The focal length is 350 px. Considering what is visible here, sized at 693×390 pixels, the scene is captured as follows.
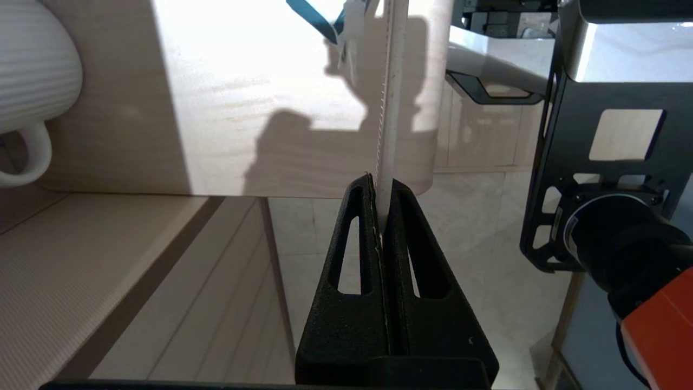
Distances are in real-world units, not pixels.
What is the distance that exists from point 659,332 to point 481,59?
603 mm

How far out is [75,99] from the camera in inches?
10.37

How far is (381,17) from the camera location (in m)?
0.241

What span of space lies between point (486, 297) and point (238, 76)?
1.382 m

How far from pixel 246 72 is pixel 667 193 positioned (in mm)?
460

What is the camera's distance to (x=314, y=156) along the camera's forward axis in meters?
0.288

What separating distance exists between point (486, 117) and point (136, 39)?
3.238 ft

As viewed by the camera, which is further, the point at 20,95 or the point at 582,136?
the point at 582,136

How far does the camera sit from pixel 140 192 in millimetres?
308

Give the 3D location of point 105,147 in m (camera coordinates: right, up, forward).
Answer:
(-0.199, 0.045, 0.288)

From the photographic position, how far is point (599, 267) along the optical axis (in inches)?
13.40

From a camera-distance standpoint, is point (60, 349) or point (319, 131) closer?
point (60, 349)

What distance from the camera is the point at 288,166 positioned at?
0.962ft

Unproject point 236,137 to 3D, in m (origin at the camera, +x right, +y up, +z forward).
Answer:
(-0.088, 0.051, 0.281)

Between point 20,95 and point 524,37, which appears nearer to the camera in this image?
point 20,95

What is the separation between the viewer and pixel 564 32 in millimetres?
343

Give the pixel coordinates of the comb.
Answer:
[389, 108]

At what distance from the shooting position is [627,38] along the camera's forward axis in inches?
12.42
